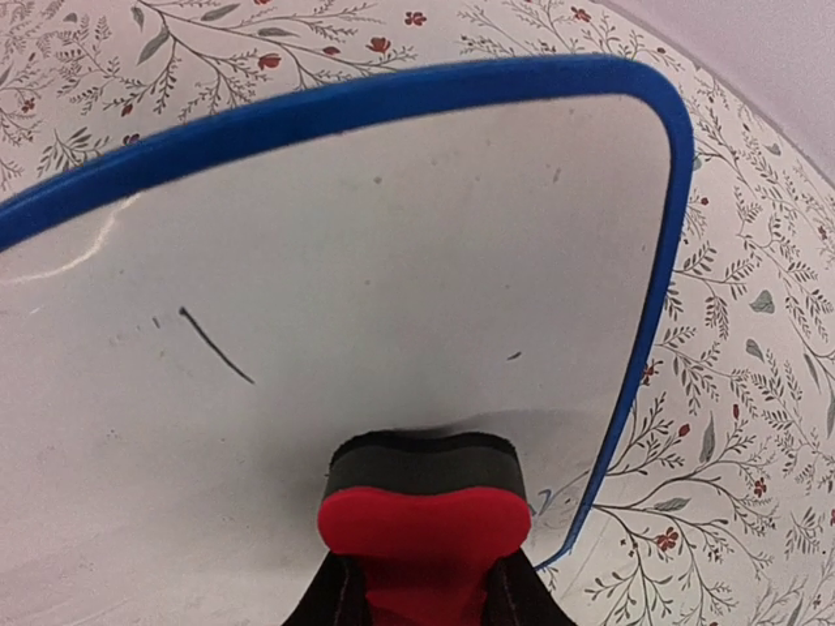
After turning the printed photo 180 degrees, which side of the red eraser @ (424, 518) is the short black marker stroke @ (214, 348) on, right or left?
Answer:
right
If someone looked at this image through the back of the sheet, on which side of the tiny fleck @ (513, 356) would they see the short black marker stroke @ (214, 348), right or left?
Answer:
right
